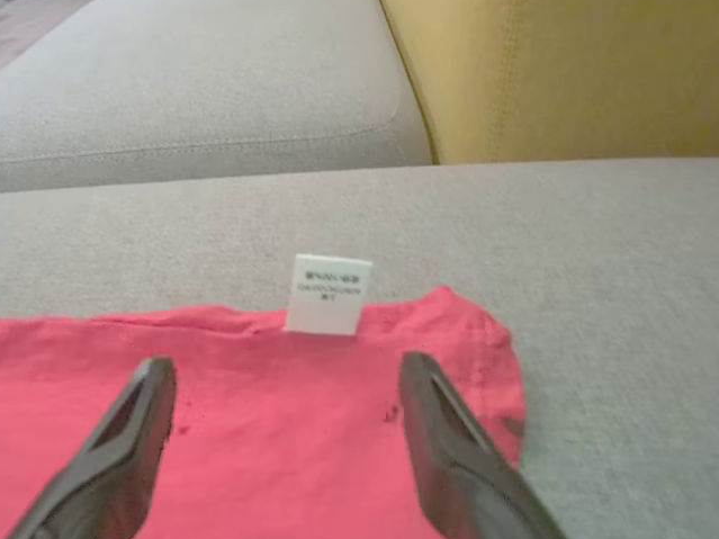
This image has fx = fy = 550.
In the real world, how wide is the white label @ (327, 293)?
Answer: Around 27mm
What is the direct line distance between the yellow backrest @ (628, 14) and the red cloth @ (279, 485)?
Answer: Around 414mm
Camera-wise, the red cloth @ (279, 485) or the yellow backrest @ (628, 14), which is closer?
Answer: The red cloth
